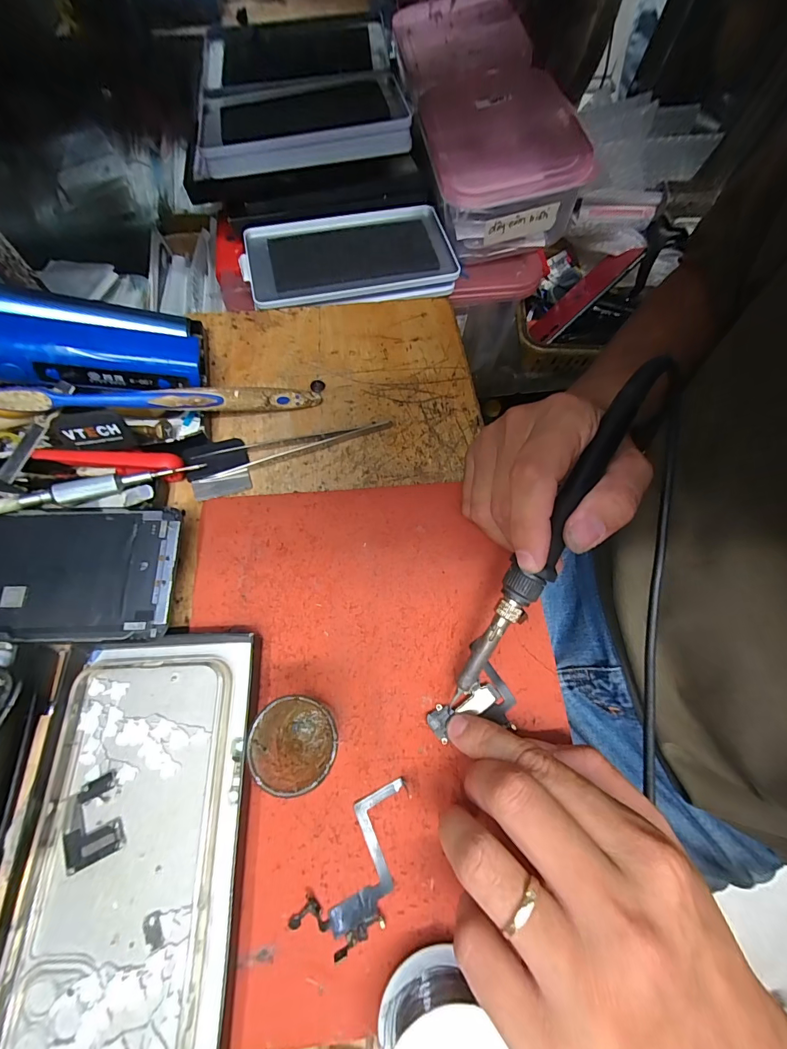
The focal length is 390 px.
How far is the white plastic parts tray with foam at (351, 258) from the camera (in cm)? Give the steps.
Endpoints: (242, 265), (454, 250)
Physical span ≈ 19.6 cm
Apparent span = √((454 - 242)² + (265 - 250)²) = 213 px
Depth = focal length × physical span / apparent span = 390 × 19.6 / 213 = 35.9 cm
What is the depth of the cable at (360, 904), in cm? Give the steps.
Endpoints: (405, 782), (319, 931)
Physical span ≈ 8.0 cm
Apparent span = √((405 - 319)² + (931 - 782)²) = 172 px
Depth = focal length × physical span / apparent span = 390 × 8.0 / 172 = 18.1 cm
